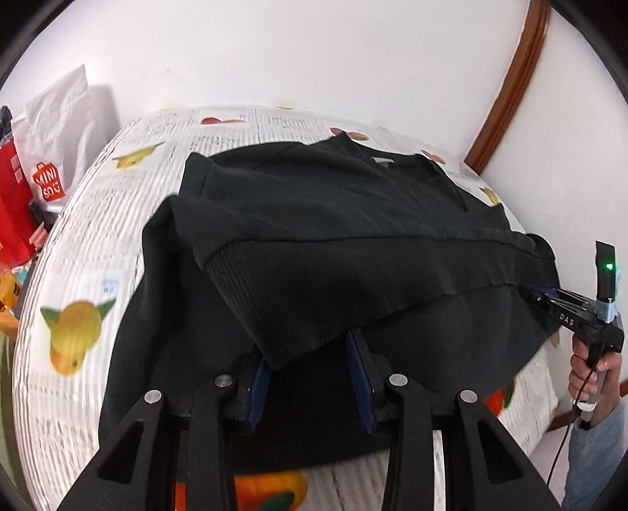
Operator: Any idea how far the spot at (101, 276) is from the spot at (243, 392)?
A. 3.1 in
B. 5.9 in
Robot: B. 5.9 in
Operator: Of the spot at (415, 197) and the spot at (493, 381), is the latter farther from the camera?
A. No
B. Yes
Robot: A. No
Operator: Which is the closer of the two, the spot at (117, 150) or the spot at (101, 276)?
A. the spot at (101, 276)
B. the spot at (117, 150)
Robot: A. the spot at (101, 276)
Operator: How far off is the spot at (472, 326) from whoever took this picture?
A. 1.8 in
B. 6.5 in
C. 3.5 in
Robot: B. 6.5 in
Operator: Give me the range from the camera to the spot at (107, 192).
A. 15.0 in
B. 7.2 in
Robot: B. 7.2 in
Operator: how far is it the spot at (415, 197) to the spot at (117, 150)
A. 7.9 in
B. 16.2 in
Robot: B. 16.2 in
